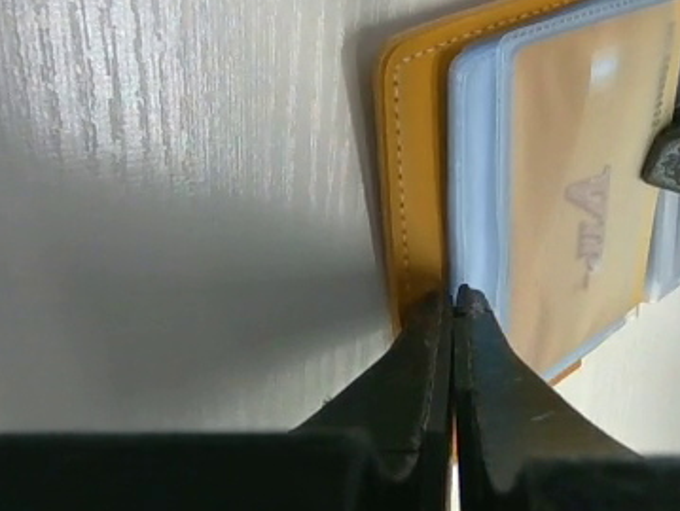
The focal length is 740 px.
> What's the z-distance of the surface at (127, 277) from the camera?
The depth is 4.4 inches.
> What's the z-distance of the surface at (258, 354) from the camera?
The depth is 5.2 inches.
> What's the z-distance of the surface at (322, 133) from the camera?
The depth is 4.9 inches.
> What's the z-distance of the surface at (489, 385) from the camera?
The depth is 3.7 inches.
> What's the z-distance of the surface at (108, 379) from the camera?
The depth is 4.5 inches.
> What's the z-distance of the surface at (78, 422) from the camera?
The depth is 4.5 inches.
